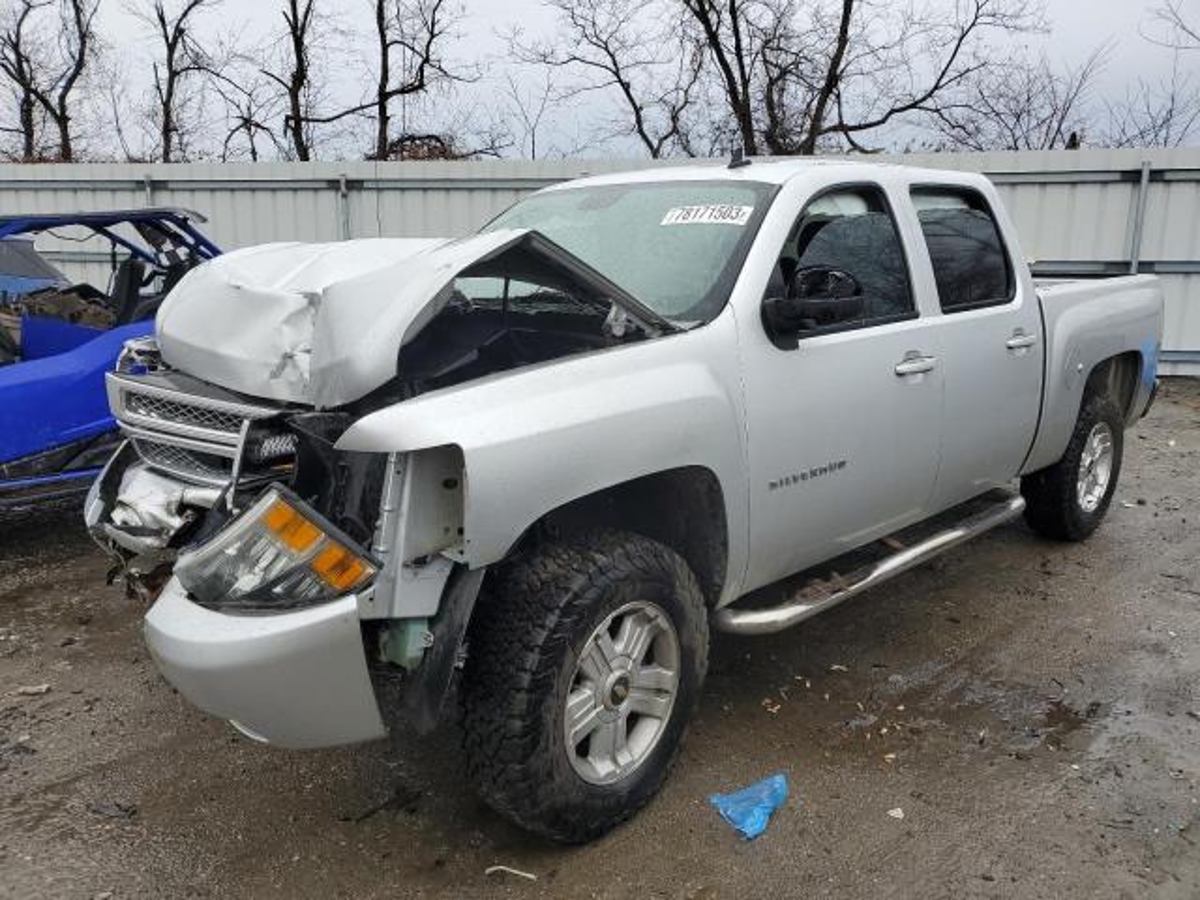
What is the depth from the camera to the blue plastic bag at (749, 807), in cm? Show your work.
Edge pixels: (712, 806), (788, 781)
Physical span across the line of sight ≈ 24.4 cm
Span in pixels = √((788 - 712)² + (806 - 781)²) = 80 px
Focal length ≈ 1000 px
Distance = focal length × physical span / span in pixels = 1000 × 24.4 / 80 = 305.0 cm
